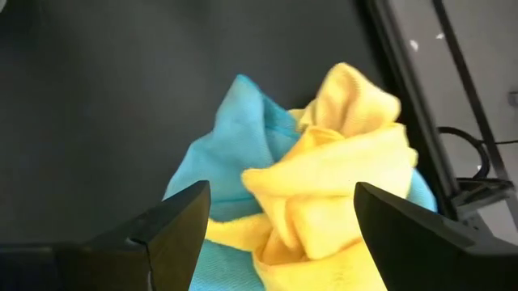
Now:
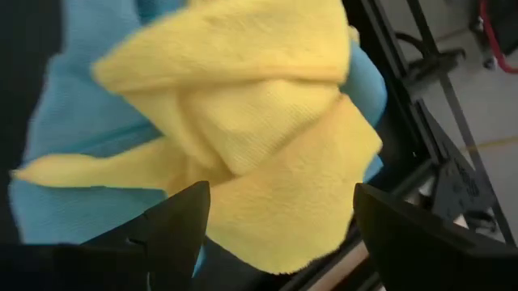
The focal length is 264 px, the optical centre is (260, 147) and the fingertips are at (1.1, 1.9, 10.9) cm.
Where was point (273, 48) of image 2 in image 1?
[356, 179]
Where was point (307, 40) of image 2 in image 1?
[380, 175]
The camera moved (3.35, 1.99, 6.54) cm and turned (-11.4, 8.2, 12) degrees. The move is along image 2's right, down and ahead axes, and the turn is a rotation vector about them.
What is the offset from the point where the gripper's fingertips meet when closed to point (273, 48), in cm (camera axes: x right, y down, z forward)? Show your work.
In image 1: (356, 179)
Lens distortion: small
With the camera's turn undone = (356, 179) rotated by (11.4, -8.2, -12) degrees = (314, 110)
Shift in y = 110 − 48 = 62 px
Pixels from centre = 110 − 147 = -37 px
Depth = (focal length × move down − pixels from centre × move ahead) ÷ shift = (264 × 1.99 − (-37) × 6.54) ÷ 62 = (525.36 − (-241.98)) ÷ 62 = 767.34 ÷ 62 = 12.4 cm
Right of the camera = (x − centre x) × depth ÷ focal length = (273 − 260) × 12.4 ÷ 264 = 0.6 cm
Down from the camera = (y − centre y) × depth ÷ focal length = (48 − 147) × 12.4 ÷ 264 = -4.7 cm
From the fingertips = (right, down, depth) − fingertips = (0.6, -4.7, 12.4) − (1.1, 1.9, 10.9) = (-0.5, -6.6, 1.5) cm
Between the fingers? no
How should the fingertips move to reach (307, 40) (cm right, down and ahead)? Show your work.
In image 1: (380, 175)
Lens distortion: small
With the camera's turn undone = (380, 175) rotated by (11.4, -8.2, -12) degrees = (335, 102)
Shift in y = 102 − 40 = 62 px
Pixels from centre = 102 − 147 = -45 px
Depth = (focal length × move down − pixels from centre × move ahead) ÷ shift = (264 × 1.99 − (-45) × 6.54) ÷ 62 = (525.36 − (-294.3)) ÷ 62 = 819.66 ÷ 62 = 13.2 cm
Right of the camera = (x − centre x) × depth ÷ focal length = (307 − 260) × 13.2 ÷ 264 = 2.4 cm
Down from the camera = (y − centre y) × depth ÷ focal length = (40 − 147) × 13.2 ÷ 264 = -5.3 cm
From the fingertips = (right, down, depth) − fingertips = (2.4, -5.3, 13.2) − (1.1, 1.9, 10.9) = (1.3, -7.2, 2.3) cm
Between the fingers? no
